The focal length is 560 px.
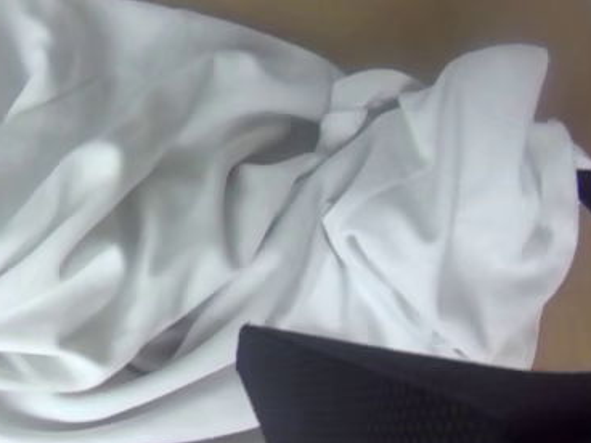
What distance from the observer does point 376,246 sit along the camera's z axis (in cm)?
25.9

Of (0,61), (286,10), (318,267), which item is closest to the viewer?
(0,61)

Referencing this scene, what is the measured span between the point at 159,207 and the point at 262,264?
0.179 ft

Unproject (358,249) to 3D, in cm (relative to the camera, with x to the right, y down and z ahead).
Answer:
(3.1, 1.3, 26.3)

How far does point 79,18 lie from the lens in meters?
0.24

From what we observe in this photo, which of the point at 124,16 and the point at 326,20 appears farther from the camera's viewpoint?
the point at 326,20

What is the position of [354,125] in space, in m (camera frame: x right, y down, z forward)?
(0.032, -0.047, 0.282)

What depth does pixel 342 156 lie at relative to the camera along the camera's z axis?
0.27 metres

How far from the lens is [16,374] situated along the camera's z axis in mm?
192

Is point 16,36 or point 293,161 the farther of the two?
point 293,161

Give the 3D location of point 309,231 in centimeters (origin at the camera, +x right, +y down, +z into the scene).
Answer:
(0.7, 0.5, 26.7)

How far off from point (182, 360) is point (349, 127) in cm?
13.9

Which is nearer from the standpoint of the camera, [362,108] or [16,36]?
[16,36]

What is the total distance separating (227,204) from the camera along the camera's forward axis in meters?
0.25

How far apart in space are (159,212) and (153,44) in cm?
8.6

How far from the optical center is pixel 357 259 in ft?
0.86

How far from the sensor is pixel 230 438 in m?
0.24

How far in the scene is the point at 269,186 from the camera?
26.4 cm

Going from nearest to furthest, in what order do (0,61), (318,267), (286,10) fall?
(0,61), (318,267), (286,10)

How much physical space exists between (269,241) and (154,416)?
95 millimetres

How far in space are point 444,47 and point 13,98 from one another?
0.32m

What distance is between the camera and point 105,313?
0.22 metres
